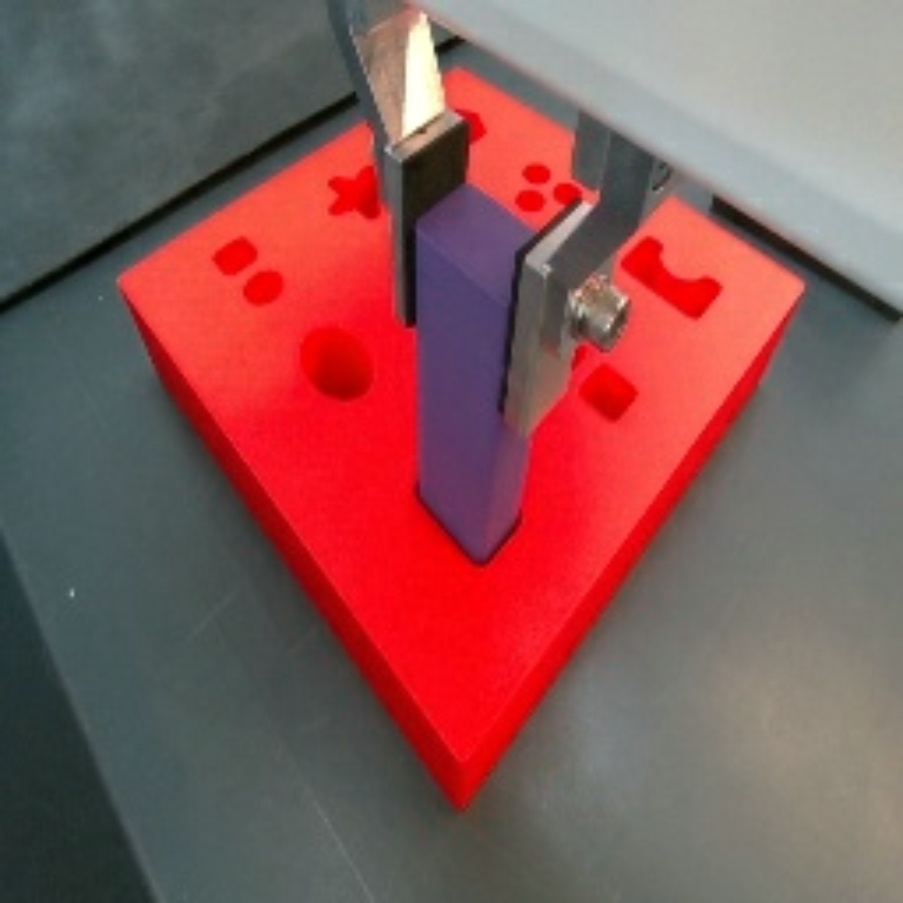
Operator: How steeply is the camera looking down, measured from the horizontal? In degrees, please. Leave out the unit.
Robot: 51
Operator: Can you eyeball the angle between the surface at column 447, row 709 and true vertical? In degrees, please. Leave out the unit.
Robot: 89
